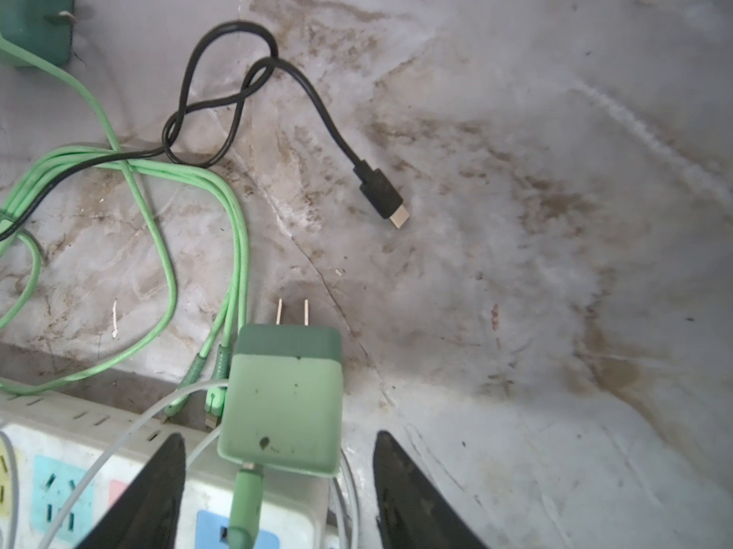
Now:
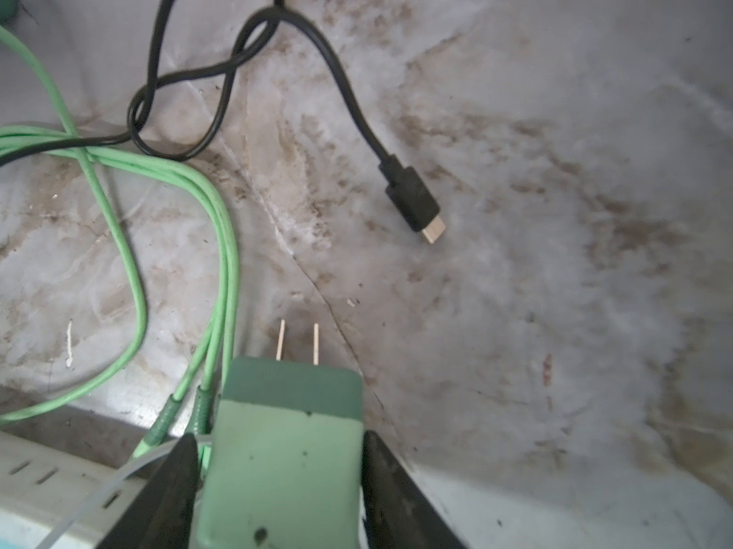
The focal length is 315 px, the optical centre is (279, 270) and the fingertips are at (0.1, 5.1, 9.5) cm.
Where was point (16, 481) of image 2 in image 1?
[79, 423]
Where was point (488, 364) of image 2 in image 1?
[448, 315]
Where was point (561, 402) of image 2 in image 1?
[507, 342]
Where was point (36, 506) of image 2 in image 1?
[96, 438]
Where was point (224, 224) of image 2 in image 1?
[236, 215]
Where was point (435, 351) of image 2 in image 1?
[406, 307]
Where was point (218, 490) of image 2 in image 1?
[232, 414]
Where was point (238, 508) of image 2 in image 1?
[247, 425]
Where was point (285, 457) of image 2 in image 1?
[281, 389]
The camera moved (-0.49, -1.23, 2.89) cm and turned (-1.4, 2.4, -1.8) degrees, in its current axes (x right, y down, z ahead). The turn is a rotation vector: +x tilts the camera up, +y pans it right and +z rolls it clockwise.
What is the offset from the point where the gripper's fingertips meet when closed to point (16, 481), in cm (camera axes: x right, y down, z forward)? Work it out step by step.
Same point in image 1: (79, 423)
Lens distortion: small
With the camera's turn undone = (79, 423) rotated by (1.4, -2.4, 1.8) degrees = (58, 411)
Disparity in y = 411 - 481 = -70 px
Pixels from centre = 411 - 270 = 141 px
Depth = (focal length * move down - pixels from centre * move ahead) / disparity = (315 * (-1.23) - 141 * 2.89) / (-70) = (-387.45 - 407.49) / (-70) = -794.94 / (-70) = 11.4 cm
Right of the camera: about -9.6 cm
Down from the camera: about 7.2 cm
Offset = (right, down, depth) - fingertips = (-9.6, 7.2, 11.4) - (0.1, 5.1, 9.5) = (-9.7, 2.1, 1.9) cm
Would the fingertips close on that exact spot? no
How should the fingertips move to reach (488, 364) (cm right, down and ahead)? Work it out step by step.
Same point in image 1: (448, 315)
Lens distortion: small
With the camera's turn undone = (448, 315) rotated by (1.4, -2.4, 1.8) degrees = (430, 311)
Disparity in x = 430 - 488 = -58 px
Pixels from centre = 430 - 279 = 151 px
Depth = (focal length * move right - pixels from centre * move ahead) / disparity = (315 * (-0.49) - 151 * 2.89) / (-58) = (-154.35 - 436.39) / (-58) = -590.74 / (-58) = 10.2 cm
Right of the camera = (x - centre x) * depth / focal length = (488 - 279) * 10.2 / 315 = 6.8 cm
Down from the camera = (y - centre y) * depth / focal length = (364 - 270) * 10.2 / 315 = 3.0 cm
Offset = (right, down, depth) - fingertips = (6.8, 3.0, 10.2) - (0.1, 5.1, 9.5) = (6.7, -2.1, 0.7) cm
Would the fingertips close on that exact spot? no
